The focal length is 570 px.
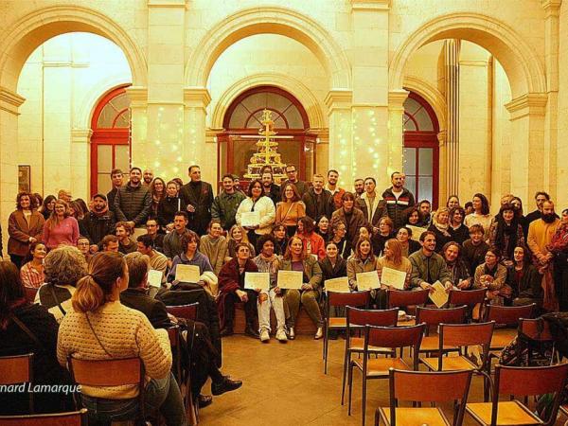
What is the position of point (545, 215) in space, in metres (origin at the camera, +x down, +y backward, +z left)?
(0.03, -7.97, -3.64)

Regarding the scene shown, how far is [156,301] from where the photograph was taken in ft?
12.1

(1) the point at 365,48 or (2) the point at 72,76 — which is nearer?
(1) the point at 365,48

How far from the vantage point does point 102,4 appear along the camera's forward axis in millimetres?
10255

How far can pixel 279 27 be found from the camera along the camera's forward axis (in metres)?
10.5

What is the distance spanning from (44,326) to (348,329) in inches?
99.6

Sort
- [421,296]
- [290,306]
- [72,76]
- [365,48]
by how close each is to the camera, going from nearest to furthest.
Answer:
1. [421,296]
2. [290,306]
3. [365,48]
4. [72,76]

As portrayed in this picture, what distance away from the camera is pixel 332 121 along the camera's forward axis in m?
10.9

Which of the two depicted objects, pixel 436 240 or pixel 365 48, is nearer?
pixel 436 240

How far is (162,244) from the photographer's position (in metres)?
7.64

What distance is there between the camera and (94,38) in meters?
14.8

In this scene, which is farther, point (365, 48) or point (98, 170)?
point (98, 170)

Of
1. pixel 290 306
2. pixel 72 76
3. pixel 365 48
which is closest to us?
pixel 290 306

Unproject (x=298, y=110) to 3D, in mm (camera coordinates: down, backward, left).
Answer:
(-2785, -15562, -398)

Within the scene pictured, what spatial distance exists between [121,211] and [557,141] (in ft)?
25.2

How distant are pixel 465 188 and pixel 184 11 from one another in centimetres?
789

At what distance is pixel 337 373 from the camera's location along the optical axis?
18.1 feet

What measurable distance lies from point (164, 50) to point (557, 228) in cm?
702

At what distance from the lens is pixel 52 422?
2388 mm

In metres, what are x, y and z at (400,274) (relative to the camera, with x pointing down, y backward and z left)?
(0.69, -6.51, -1.33)

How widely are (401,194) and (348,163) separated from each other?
2.16 metres

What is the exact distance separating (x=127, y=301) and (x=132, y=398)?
72 cm

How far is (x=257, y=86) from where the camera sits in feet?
50.2
